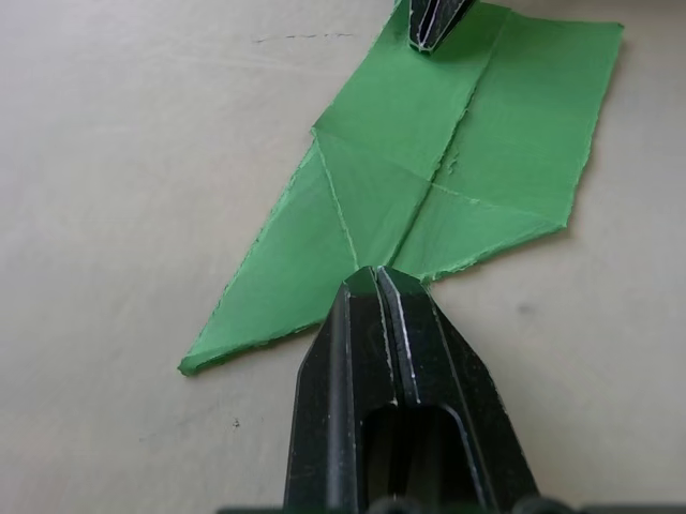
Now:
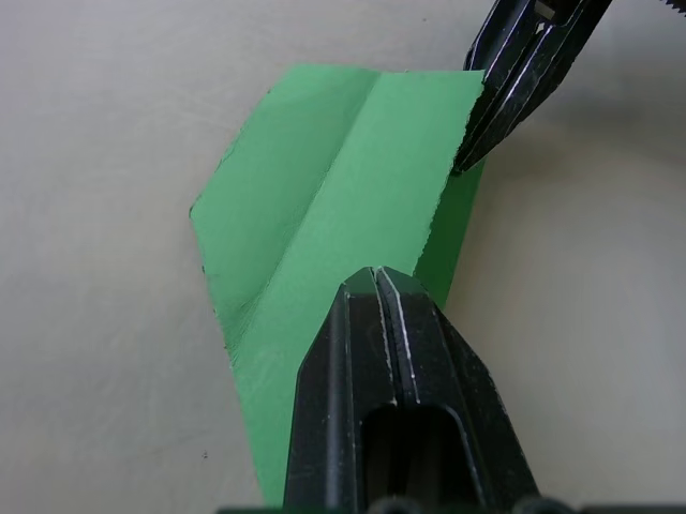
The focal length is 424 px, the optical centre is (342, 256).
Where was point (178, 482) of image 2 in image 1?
[206, 434]
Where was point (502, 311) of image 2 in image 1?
[573, 221]
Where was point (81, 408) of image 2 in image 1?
[93, 358]
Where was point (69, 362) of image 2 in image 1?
[76, 310]
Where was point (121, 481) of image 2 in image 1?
[142, 435]
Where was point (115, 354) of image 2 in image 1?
[126, 298]
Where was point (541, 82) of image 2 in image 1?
out of view
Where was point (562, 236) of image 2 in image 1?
[639, 131]
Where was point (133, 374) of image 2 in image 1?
[147, 318]
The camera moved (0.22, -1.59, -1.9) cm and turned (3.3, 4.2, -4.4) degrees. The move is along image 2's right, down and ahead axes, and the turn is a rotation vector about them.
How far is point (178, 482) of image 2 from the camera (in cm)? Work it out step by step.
In image 1: (206, 434)
Lens distortion: small
Without the rotation = (206, 434) rotated by (-3.3, -4.2, 4.4) degrees = (152, 456)
Shift in x = 152 - 178 = -26 px
Pixels from centre = 152 - 342 = -190 px
Depth = (focal length * move right - pixels from centre * move ahead) / shift = (424 * 0.22 - (-190) * (-1.9)) / (-26) = (93.28 - 361) / (-26) = -267.72 / (-26) = 10.3 cm
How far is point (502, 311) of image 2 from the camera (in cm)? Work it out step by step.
In image 1: (573, 221)
Lens distortion: small
Without the rotation = (573, 221) rotated by (-3.3, -4.2, 4.4) degrees = (535, 262)
Shift in y = 262 - 311 = -49 px
Pixels from centre = 262 - 256 = 6 px
Depth = (focal length * move down - pixels from centre * move ahead) / shift = (424 * (-1.59) - 6 * (-1.9)) / (-49) = (-674.16 - (-11.4)) / (-49) = -662.76 / (-49) = 13.5 cm
